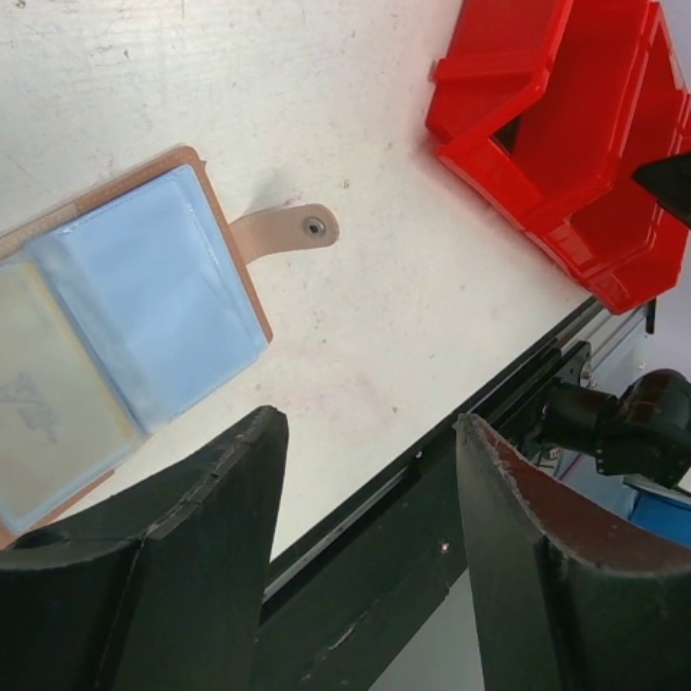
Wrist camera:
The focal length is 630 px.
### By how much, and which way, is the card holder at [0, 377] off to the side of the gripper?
About 13.6 centimeters to the left, I think.

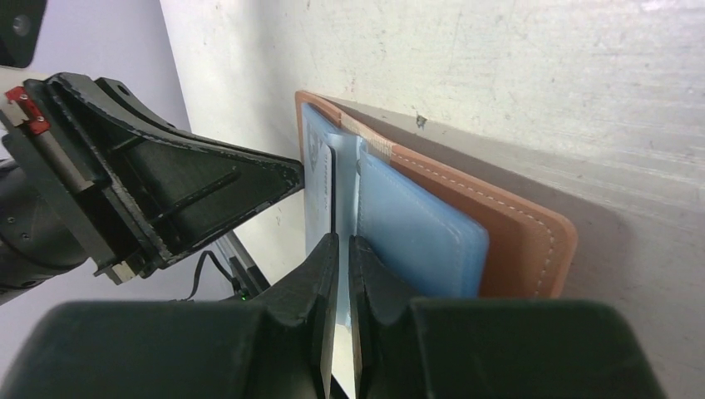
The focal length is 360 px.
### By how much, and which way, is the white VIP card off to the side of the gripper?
About 1.0 centimeters to the left, I think.

